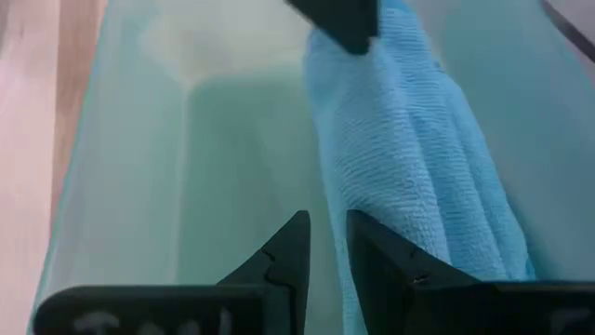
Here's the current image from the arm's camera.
From this vantage point, how far off is the point at (213, 59) (mm)? -> 226 millimetres.
Which one is less deep in the scene, the point at (208, 52) or the point at (168, 258)? -> The point at (168, 258).
which is deeper the point at (459, 62) or the point at (307, 234) -> The point at (459, 62).
Between the point at (449, 33) and the point at (459, 62), how far is it (mm)? -> 26 millimetres.
Of the point at (449, 33) and the point at (2, 252), which sits deeper in the scene? -> The point at (449, 33).
Find the real distance, not the image one, between the point at (2, 252) and the point at (208, 52). Answer in mm. -> 178 millimetres.
Between the point at (213, 59) and the point at (168, 258), what's the distance (mm)? -> 145 millimetres.
